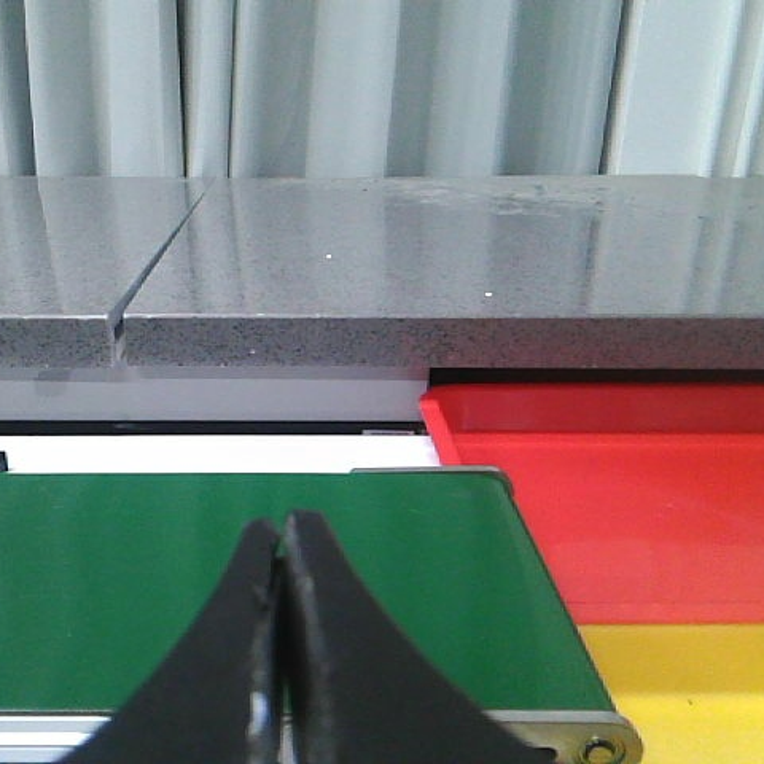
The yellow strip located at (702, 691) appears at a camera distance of 34 cm.
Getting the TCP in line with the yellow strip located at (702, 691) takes 18 cm right and 18 cm down.
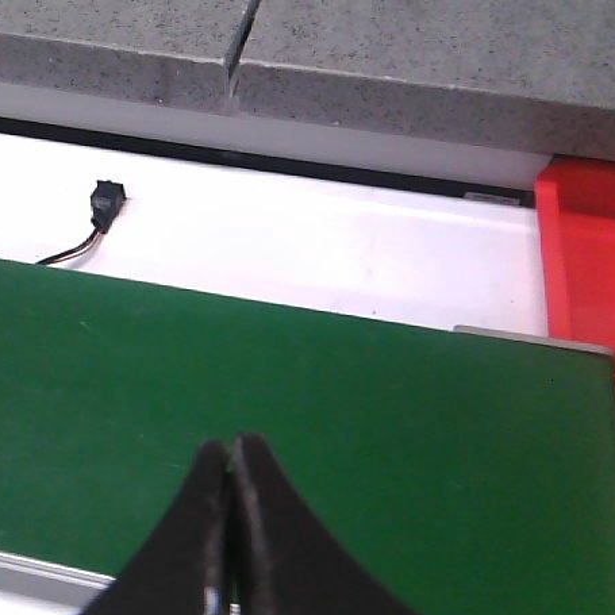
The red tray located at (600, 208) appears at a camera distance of 47 cm.
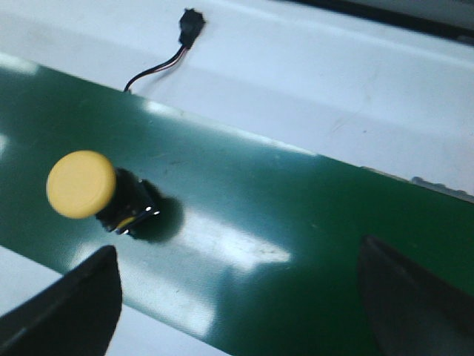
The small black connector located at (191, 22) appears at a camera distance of 37 cm.
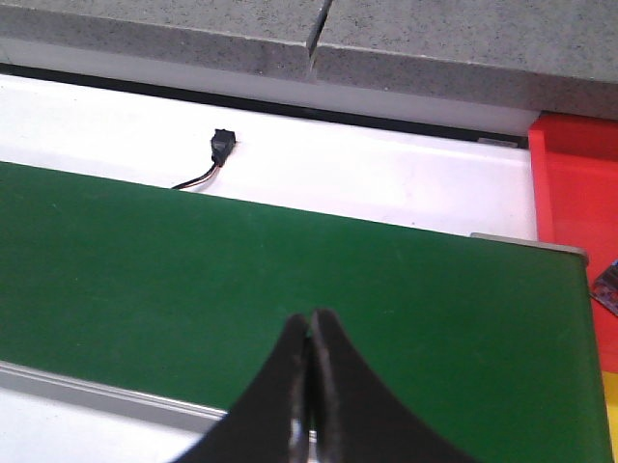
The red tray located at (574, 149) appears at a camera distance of 47 cm.
